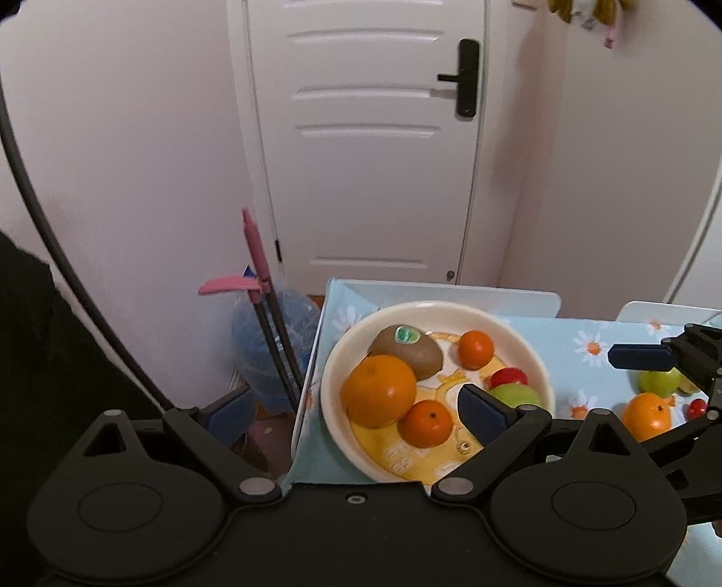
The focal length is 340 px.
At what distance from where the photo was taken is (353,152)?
42.70 inches

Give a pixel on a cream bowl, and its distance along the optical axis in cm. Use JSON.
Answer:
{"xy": [539, 368], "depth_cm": 27.6}

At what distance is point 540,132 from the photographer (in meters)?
0.870

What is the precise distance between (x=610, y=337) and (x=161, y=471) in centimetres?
45.6

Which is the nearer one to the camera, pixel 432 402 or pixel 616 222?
pixel 432 402

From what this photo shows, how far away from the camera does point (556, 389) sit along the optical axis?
29.7 cm

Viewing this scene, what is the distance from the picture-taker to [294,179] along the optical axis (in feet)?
3.833

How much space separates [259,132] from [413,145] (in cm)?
54.4

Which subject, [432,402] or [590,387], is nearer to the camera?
[432,402]

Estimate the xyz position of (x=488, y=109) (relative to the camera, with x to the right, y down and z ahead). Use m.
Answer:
(0.435, -0.674, 0.908)

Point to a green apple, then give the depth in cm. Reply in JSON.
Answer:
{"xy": [517, 394], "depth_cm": 23.6}

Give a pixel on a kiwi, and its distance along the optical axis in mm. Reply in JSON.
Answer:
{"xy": [409, 351], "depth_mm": 289}

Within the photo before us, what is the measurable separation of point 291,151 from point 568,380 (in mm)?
1120

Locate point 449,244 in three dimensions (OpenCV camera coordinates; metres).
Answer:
(0.371, -0.273, 1.304)

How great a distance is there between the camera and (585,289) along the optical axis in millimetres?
702

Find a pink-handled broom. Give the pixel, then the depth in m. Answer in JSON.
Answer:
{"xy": [257, 253], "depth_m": 0.460}

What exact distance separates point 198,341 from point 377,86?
97.1 centimetres

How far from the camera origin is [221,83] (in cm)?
82.0

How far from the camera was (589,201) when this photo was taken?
0.650 metres

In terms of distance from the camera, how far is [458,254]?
1.332m

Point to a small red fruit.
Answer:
[697, 407]

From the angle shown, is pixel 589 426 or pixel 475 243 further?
pixel 475 243
